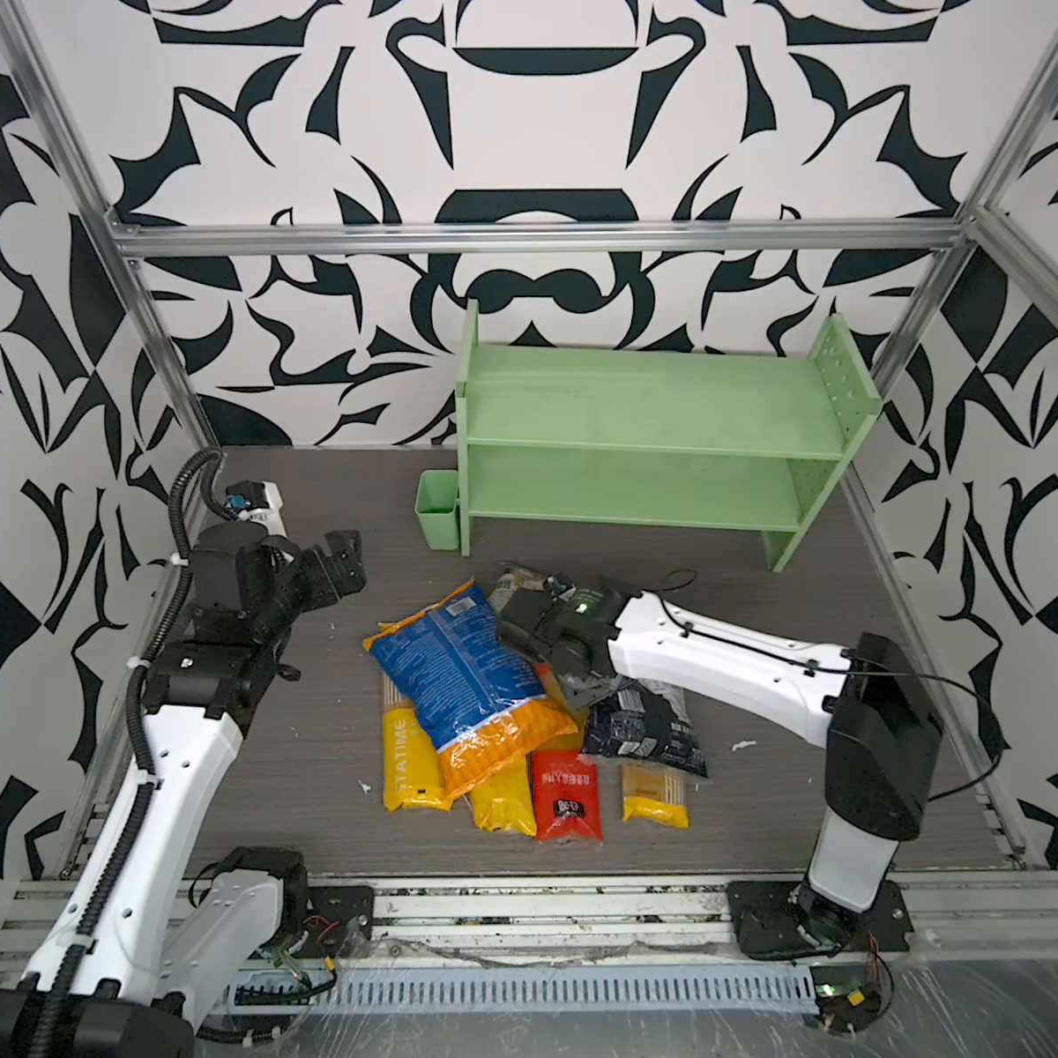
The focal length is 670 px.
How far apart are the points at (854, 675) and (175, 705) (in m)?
0.500
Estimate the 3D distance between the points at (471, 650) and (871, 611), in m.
0.621
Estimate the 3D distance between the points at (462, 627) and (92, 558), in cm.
52.9
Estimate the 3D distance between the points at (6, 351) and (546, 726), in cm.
77.5
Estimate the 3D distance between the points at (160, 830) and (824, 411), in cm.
89.8
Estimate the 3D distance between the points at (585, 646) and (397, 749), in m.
0.383
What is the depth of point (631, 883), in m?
0.785
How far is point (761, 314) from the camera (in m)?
1.068
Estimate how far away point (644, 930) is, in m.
0.748
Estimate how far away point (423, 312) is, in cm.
106.7
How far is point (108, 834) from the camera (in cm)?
43.6
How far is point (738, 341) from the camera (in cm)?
111.9
